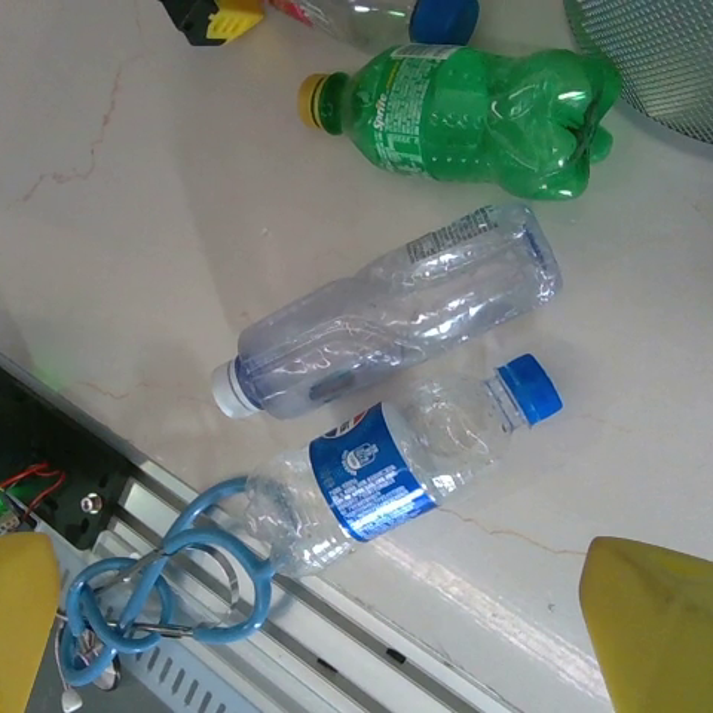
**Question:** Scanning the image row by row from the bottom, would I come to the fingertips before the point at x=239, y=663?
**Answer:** No.

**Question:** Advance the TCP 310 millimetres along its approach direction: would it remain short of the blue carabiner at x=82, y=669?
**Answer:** No

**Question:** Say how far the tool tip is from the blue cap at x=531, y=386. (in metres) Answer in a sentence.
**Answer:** From the fingertips, the distance to the blue cap at x=531, y=386 comes to 0.188 metres.

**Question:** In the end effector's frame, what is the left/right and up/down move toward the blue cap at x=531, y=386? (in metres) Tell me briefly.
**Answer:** Move 0.093 metres to the right and 0.054 metres down.

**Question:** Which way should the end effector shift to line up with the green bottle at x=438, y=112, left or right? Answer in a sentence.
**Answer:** Relative to the end effector, the green bottle at x=438, y=112 falls on the right.

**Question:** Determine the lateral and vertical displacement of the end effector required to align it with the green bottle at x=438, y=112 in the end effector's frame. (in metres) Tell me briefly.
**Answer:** You'd move 0.053 metres to the right and 0.053 metres up.

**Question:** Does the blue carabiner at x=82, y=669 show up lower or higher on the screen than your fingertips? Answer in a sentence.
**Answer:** The blue carabiner at x=82, y=669 is lower in the photo.

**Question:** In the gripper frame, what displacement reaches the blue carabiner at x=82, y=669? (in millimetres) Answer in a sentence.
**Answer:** Move 145 millimetres to the left, 262 millimetres down and 163 millimetres forward.

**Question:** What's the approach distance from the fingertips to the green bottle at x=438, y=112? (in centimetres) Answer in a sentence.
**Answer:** The green bottle at x=438, y=112 lies ahead of the gripper tips, along the gripper axis, by 21.0 centimetres.

